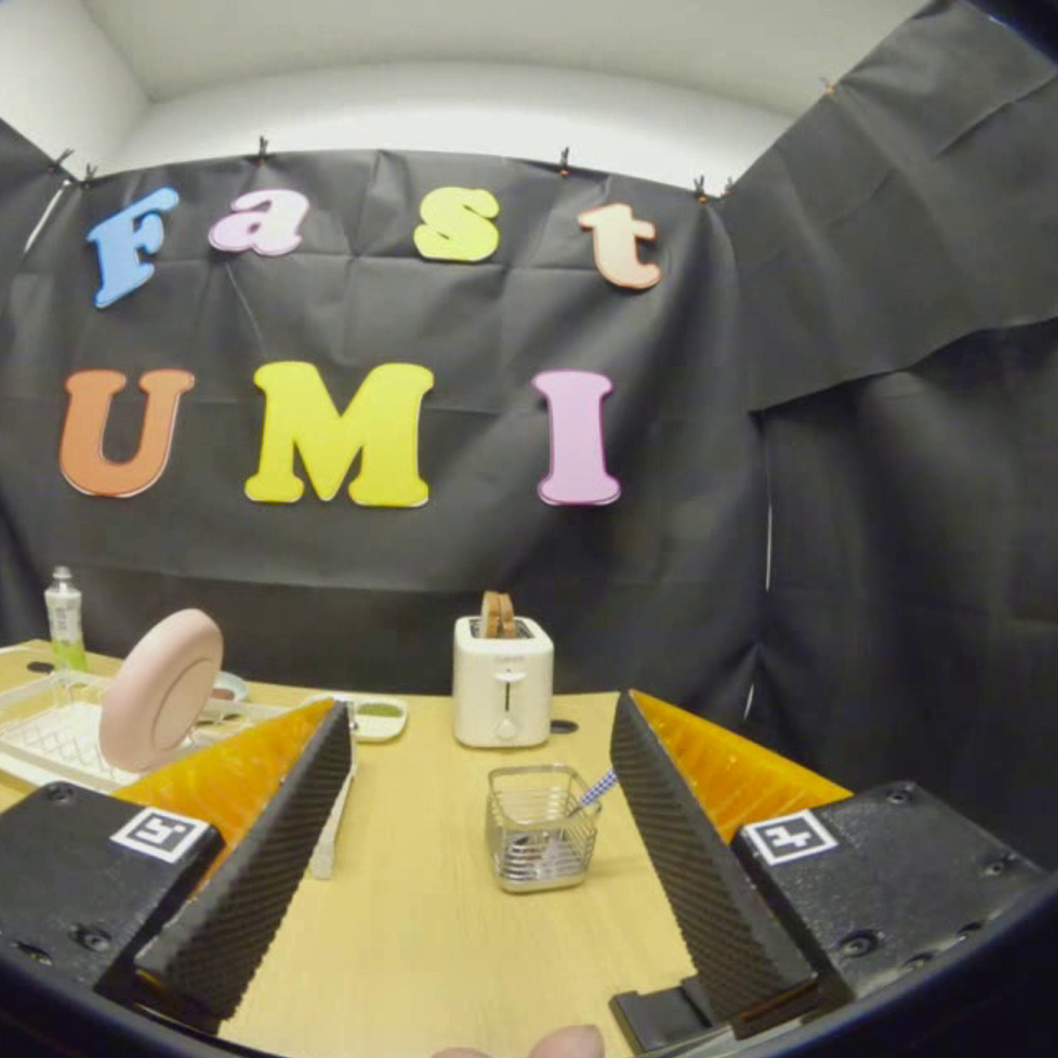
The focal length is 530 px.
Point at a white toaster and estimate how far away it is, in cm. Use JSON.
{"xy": [504, 680], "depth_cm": 61.4}
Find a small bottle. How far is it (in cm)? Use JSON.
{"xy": [61, 619], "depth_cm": 57.7}
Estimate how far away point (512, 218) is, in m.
1.10
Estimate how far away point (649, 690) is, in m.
1.01
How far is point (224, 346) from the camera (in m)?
0.94
